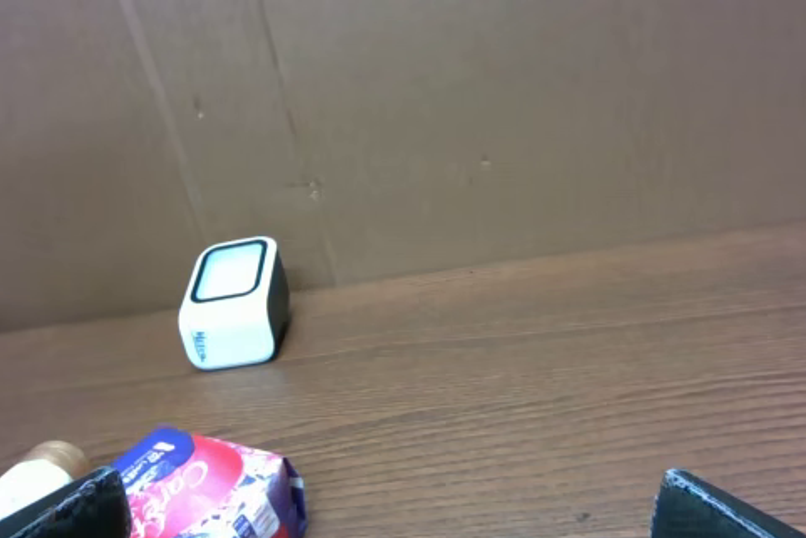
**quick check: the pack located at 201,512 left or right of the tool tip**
Left.

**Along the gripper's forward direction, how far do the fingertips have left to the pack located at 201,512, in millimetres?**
About 137 mm.

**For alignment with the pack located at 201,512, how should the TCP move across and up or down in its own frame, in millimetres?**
Left 97 mm and down 145 mm.

